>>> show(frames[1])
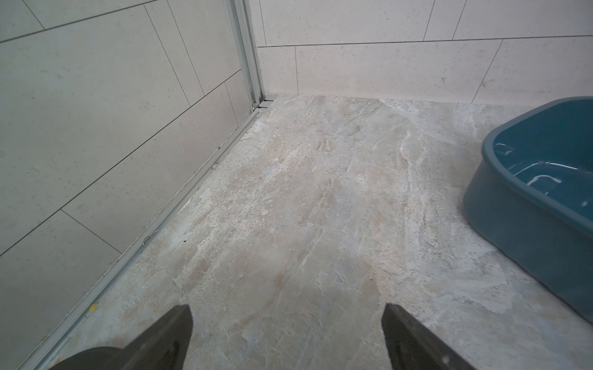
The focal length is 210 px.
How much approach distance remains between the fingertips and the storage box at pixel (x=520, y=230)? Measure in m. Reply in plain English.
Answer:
The remaining forward travel before the fingers are even with the storage box at pixel (x=520, y=230) is 0.062m.
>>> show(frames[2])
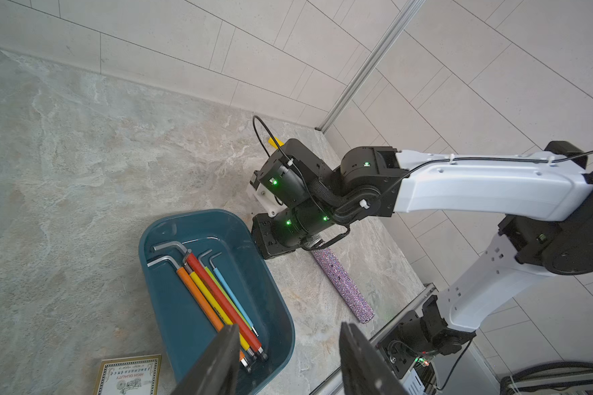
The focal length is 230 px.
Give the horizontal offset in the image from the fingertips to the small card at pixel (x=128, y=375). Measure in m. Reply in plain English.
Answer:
The lateral offset of the small card at pixel (x=128, y=375) from the gripper fingertips is 0.177m to the left.
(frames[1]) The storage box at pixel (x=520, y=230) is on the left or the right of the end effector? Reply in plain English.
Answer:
The lateral correction needed for the storage box at pixel (x=520, y=230) is to the right.
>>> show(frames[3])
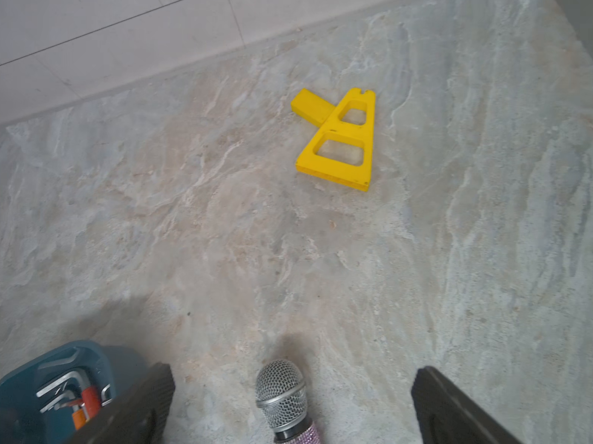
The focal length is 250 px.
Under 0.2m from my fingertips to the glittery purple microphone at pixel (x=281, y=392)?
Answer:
yes
